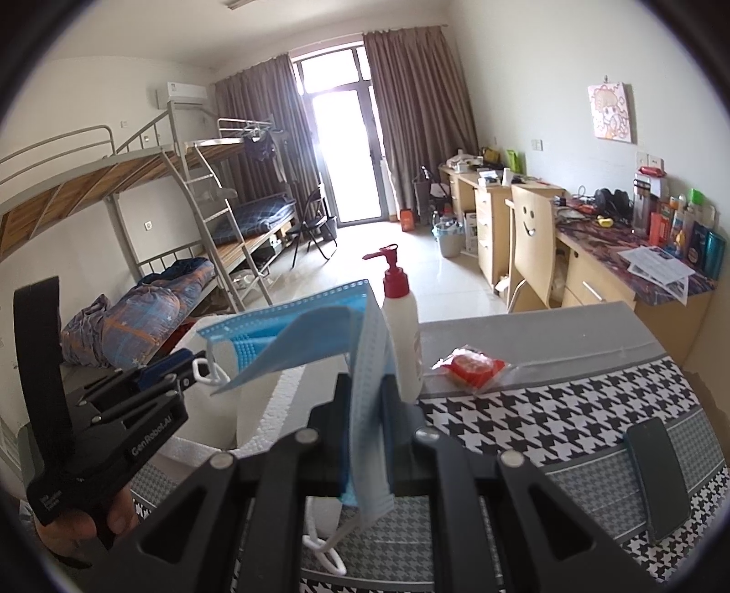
[INFO] black-and-white houndstooth cloth position in the image: (570, 410)
[INFO] estimated 3D distance, point (317, 130) to point (375, 152): 33.2 inches
[INFO] pixel of the pump bottle: (401, 328)
[INFO] camera proximity point (409, 543) vs the small red packet: point (409, 543)
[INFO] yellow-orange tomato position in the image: not in the image
[INFO] point (448, 77) depth value: 96.9 inches
